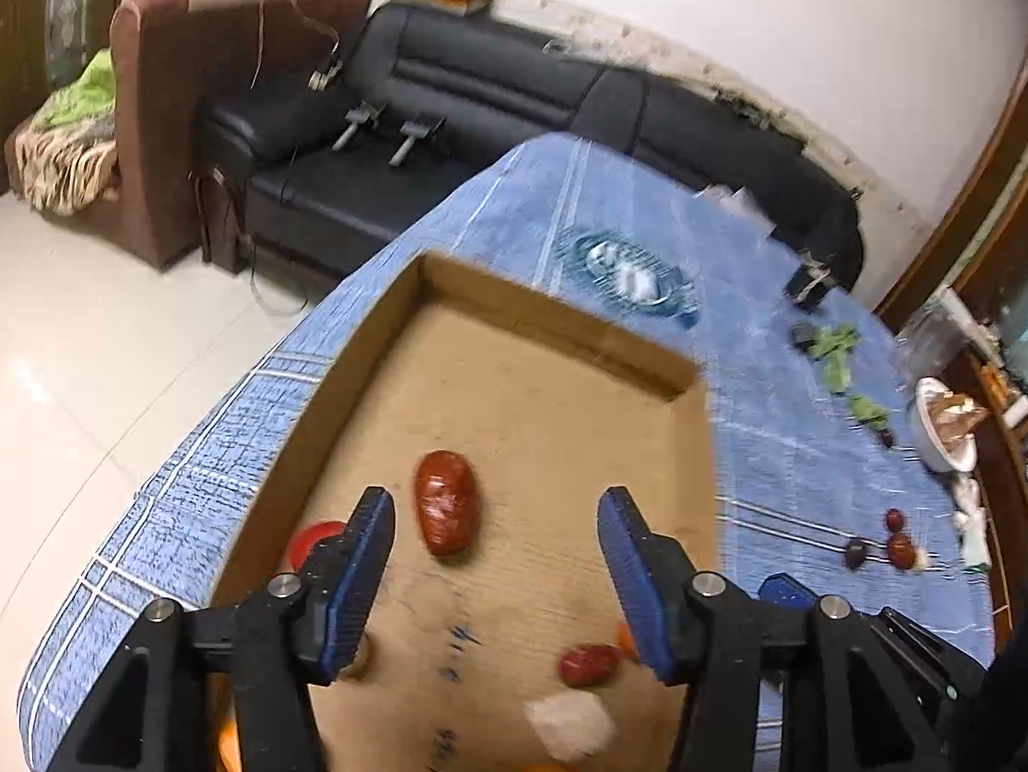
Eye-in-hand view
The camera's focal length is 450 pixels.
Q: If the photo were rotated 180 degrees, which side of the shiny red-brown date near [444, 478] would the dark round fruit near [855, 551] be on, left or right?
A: left
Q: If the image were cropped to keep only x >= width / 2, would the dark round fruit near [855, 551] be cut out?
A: no
